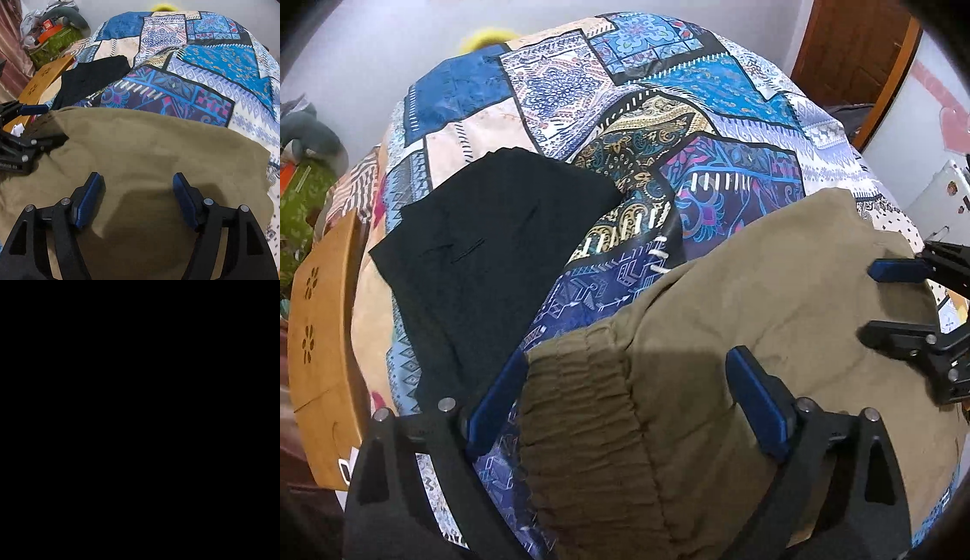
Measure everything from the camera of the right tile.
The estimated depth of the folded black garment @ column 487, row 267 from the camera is 22.6 cm.
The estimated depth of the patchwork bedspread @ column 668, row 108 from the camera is 22.0 cm.
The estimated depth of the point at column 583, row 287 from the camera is 16.3 cm.
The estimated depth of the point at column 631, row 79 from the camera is 36.0 cm.
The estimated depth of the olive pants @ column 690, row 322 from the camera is 11.1 cm.
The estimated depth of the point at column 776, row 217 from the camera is 16.3 cm.
